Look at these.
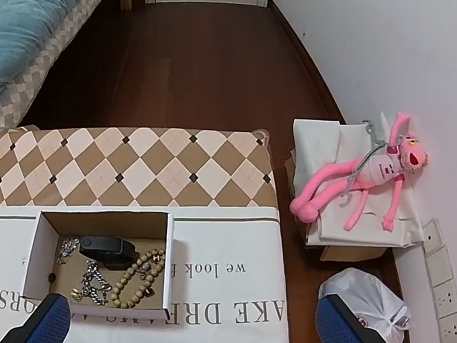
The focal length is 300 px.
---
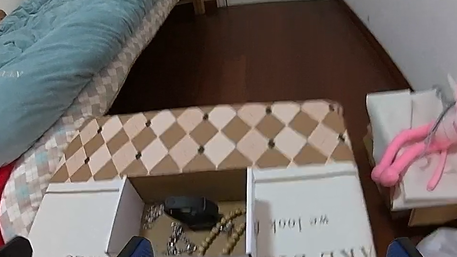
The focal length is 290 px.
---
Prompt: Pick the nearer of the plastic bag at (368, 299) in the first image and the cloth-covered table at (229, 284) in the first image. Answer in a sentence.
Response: Of the two, the plastic bag at (368, 299) in the first image and the cloth-covered table at (229, 284) in the first image, the one nearest the camera is the cloth-covered table.

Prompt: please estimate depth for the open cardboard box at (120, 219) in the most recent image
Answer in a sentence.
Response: The open cardboard box at (120, 219) in the most recent image is at a depth of 34.1 centimeters.

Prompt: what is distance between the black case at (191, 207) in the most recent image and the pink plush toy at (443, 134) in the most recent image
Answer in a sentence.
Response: The pink plush toy at (443, 134) in the most recent image lies at a distance from the black case at (191, 207) in the most recent image of about 72.5 centimeters.

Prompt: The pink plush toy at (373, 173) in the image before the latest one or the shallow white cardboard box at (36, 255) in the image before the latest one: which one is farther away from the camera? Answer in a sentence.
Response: For the pink plush toy at (373, 173) in the image before the latest one versus the shallow white cardboard box at (36, 255) in the image before the latest one, the deeper object is the pink plush toy.

